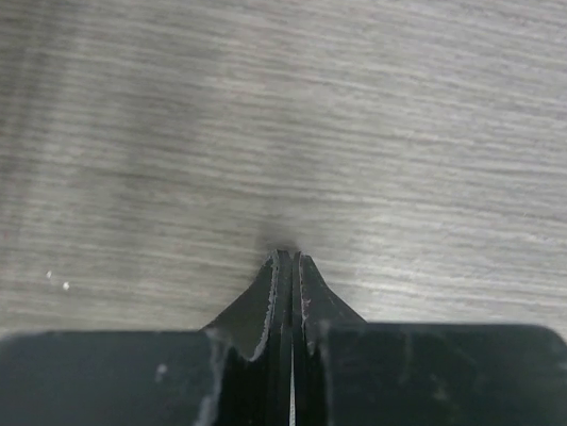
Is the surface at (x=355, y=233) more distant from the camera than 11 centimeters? Yes.
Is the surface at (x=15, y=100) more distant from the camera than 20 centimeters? No.
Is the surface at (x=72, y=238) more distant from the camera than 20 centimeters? No.
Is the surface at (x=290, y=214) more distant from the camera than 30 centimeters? No.
